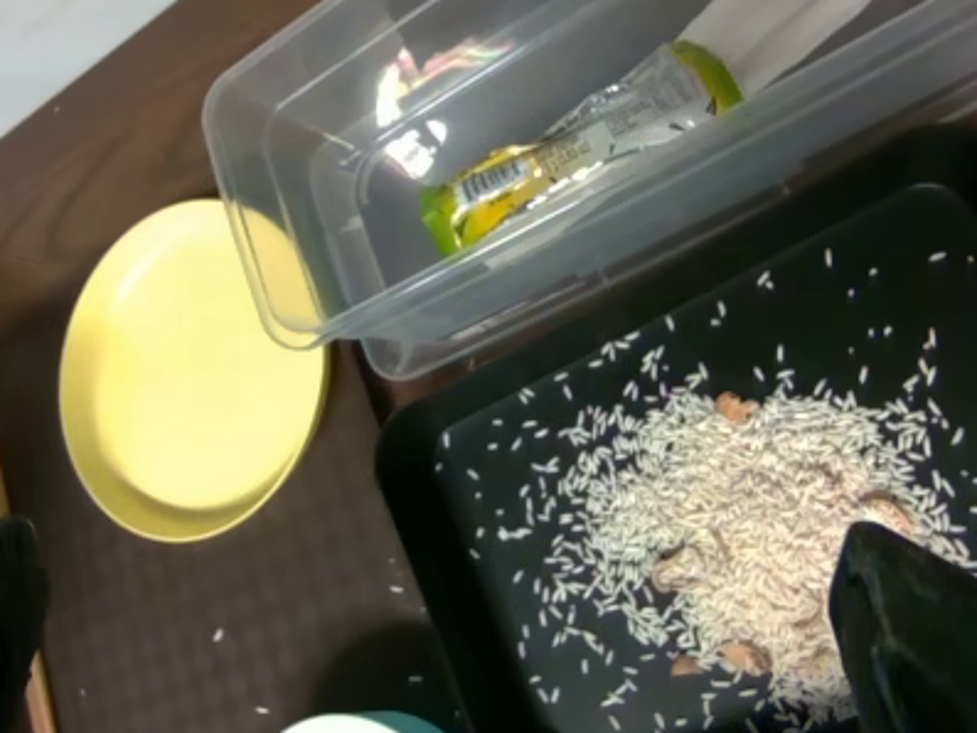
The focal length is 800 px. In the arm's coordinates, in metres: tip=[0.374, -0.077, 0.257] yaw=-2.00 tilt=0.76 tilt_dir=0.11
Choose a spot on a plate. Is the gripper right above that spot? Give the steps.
Plate: pixel (193, 399)
Spot straight below the gripper: (712, 504)
Offset right in the image ≈ -0.274 m
Offset up in the image ≈ 0.049 m
Image right, in the arm's axes = (cos(yaw), sin(yaw)) = (cos(-2.00), sin(-2.00)) = (-0.416, -0.909)
Image up, in the arm's axes = (-sin(yaw), cos(yaw)) = (0.909, -0.416)
Move = offset right × image right + offset up × image up = -0.274 × (-0.416, -0.909) + 0.049 × (0.909, -0.416) = (0.159, 0.229) m
Target = tip + move = (0.374, -0.077) + (0.159, 0.229) = (0.533, 0.152) m
Distance to move = √(0.159² + 0.229²) = 0.279 m
Lined up (within 0.02 m)? 0.279 ≥ 0.02, so no
